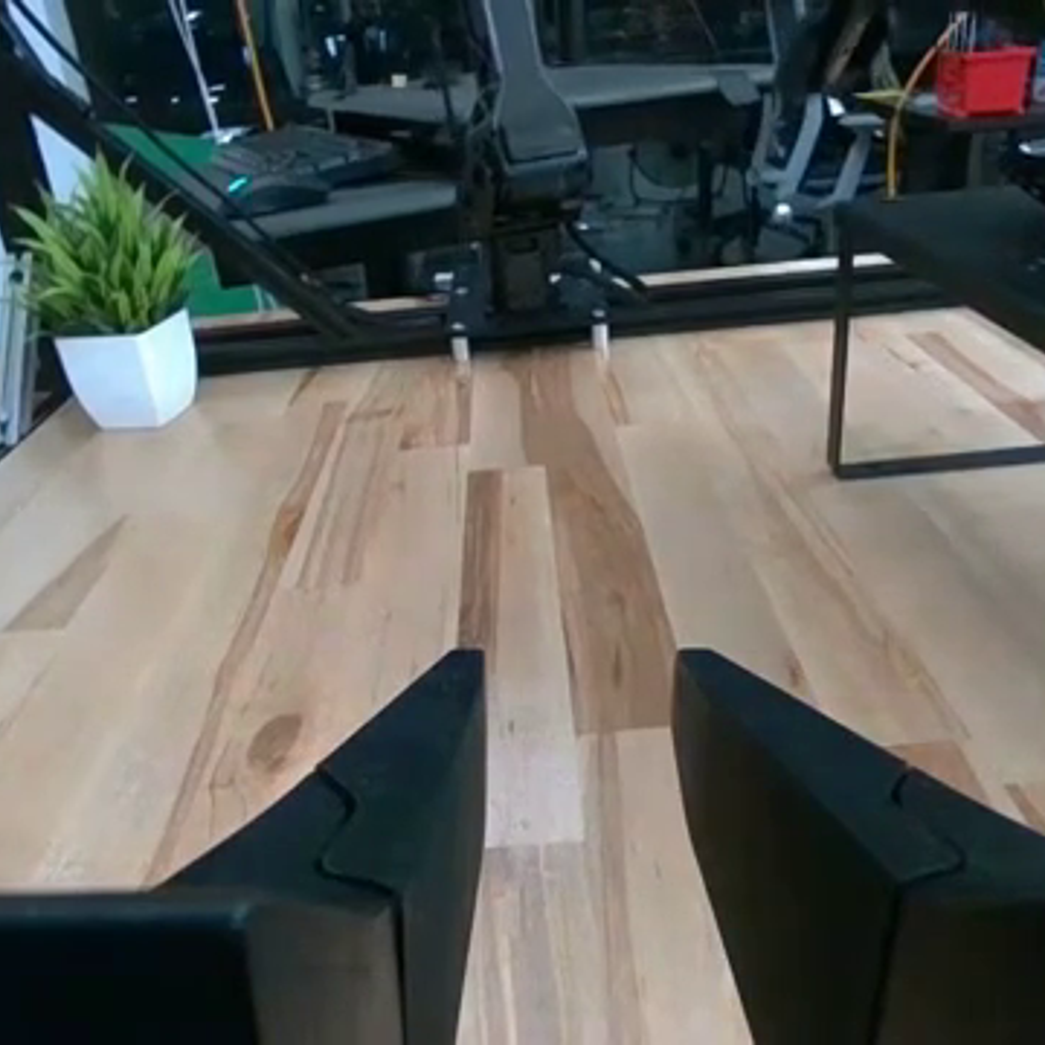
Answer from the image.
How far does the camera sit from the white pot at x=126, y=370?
Looks like 61.8 centimeters.

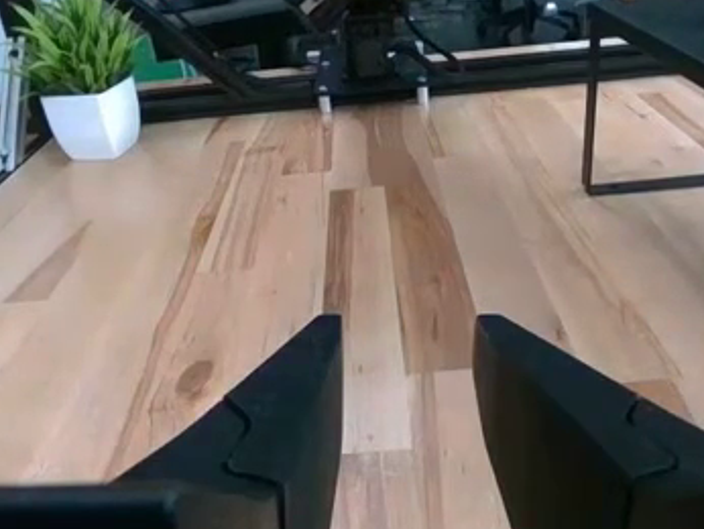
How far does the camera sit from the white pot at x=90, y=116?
Looks like 61.6 centimeters.

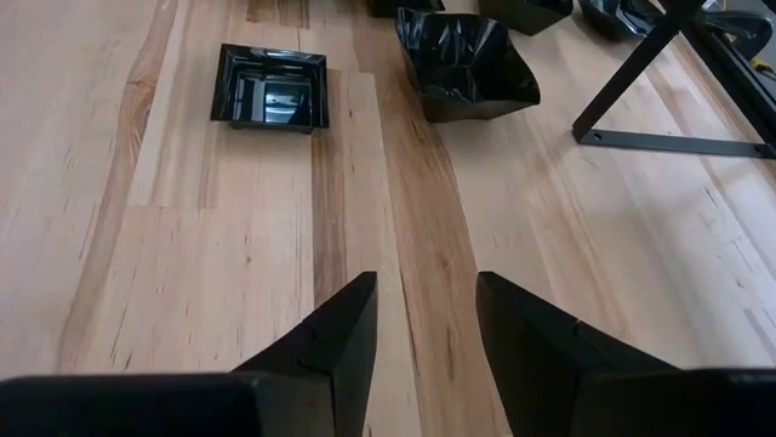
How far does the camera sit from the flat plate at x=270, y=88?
Looks like 23.5 centimeters.

